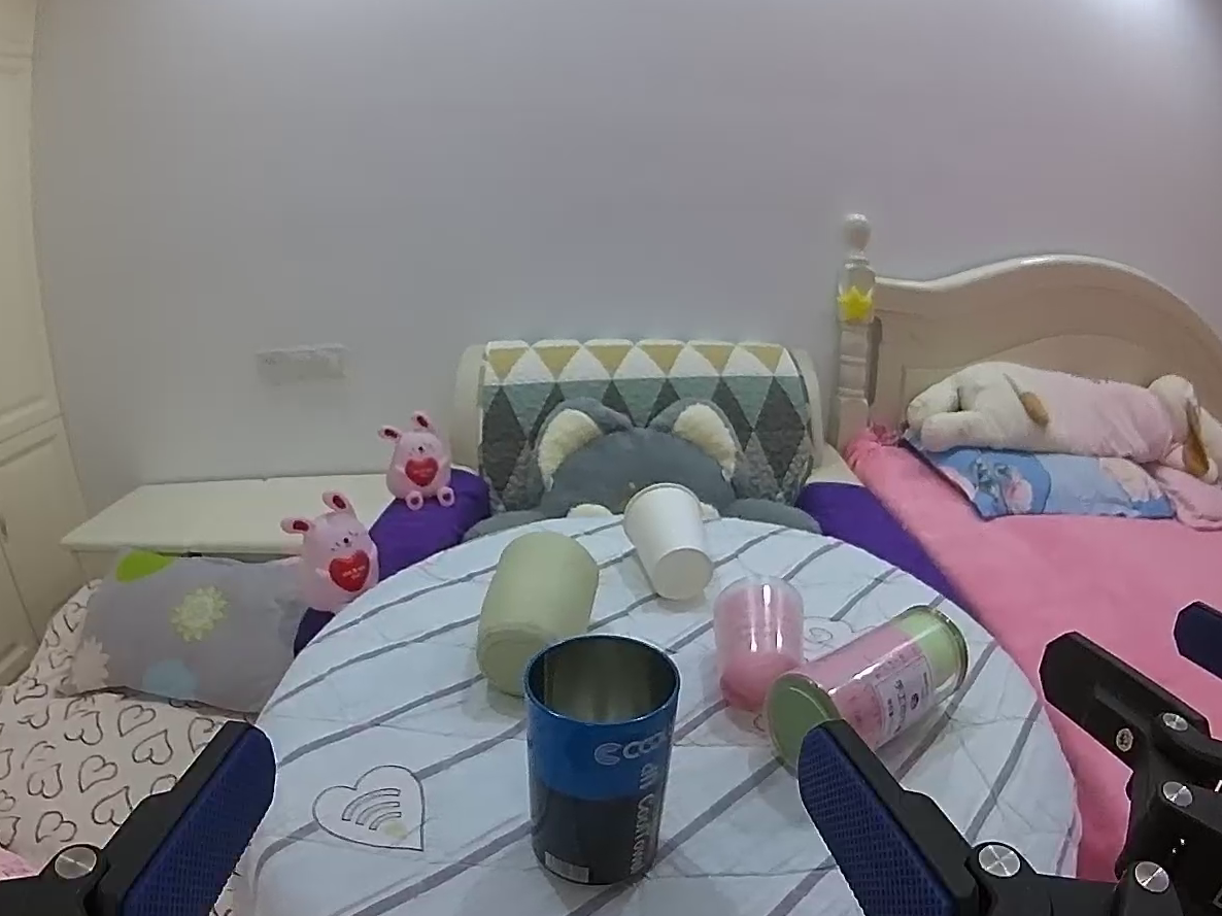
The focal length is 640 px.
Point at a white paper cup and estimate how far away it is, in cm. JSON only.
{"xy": [663, 518], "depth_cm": 52.6}
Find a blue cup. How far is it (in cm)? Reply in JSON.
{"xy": [600, 700], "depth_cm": 29.0}
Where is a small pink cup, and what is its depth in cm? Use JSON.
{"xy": [754, 615], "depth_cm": 38.9}
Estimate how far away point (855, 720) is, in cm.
29.4
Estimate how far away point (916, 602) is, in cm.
47.8
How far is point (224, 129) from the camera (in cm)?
118.8
